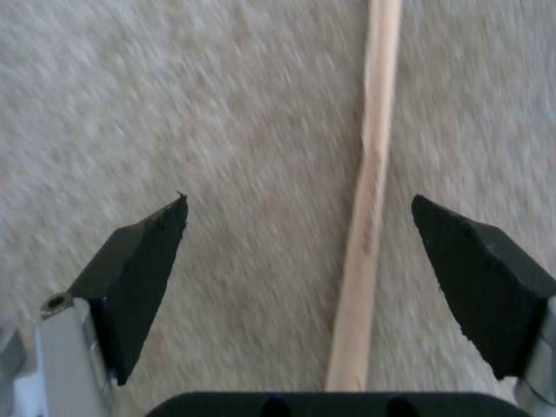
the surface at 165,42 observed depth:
6 in.
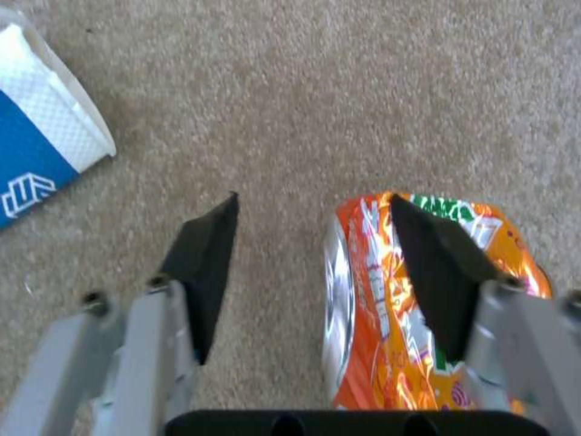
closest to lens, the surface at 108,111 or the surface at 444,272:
The surface at 444,272.
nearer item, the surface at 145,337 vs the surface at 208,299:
The surface at 145,337.
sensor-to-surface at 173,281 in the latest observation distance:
3 in.
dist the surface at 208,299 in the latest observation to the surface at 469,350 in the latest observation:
3 in.
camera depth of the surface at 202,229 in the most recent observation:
4 in.
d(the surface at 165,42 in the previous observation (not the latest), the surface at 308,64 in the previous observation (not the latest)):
3 in.
